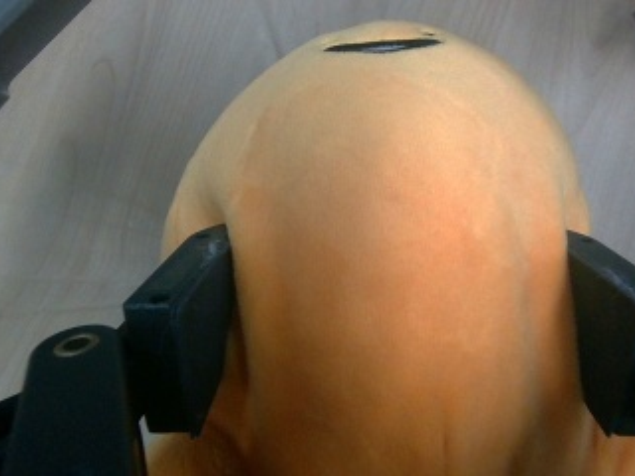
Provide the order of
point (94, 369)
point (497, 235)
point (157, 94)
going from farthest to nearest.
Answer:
point (157, 94) → point (497, 235) → point (94, 369)

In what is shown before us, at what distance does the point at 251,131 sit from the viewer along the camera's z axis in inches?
3.82

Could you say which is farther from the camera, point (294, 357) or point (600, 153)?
point (600, 153)

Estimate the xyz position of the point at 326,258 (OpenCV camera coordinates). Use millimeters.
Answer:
(2, 4, 86)

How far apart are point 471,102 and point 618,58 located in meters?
0.154

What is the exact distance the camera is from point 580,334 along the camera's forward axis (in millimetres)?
83

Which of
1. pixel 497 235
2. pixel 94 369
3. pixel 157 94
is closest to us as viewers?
pixel 94 369

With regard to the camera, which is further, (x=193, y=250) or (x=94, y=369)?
(x=193, y=250)

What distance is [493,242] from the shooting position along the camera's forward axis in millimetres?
84

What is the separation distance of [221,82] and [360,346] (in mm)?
166

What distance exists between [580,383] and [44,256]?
21.9 centimetres

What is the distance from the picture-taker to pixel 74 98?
0.215 m

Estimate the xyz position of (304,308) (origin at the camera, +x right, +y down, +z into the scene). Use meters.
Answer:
(-0.002, 0.014, 0.087)

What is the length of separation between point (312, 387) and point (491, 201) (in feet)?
0.171

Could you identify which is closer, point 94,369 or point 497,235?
point 94,369

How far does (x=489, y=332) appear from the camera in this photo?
0.268 feet

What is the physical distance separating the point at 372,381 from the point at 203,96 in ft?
0.559

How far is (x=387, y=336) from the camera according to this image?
0.082 meters

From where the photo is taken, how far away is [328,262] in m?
0.086

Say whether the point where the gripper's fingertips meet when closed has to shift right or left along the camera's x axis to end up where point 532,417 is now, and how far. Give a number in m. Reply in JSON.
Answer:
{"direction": "right", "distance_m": 0.025}

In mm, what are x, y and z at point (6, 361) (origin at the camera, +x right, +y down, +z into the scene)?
(-140, 56, 203)

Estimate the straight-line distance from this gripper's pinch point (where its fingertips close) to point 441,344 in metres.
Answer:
0.034

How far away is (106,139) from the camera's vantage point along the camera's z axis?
0.211 metres

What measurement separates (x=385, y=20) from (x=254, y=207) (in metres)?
0.153

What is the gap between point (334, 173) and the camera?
88 millimetres

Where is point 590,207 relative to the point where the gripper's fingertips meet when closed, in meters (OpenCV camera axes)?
(0.104, -0.021, 0.070)

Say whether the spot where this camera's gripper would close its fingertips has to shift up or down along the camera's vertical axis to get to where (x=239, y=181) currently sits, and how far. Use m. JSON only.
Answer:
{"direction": "up", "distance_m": 0.020}
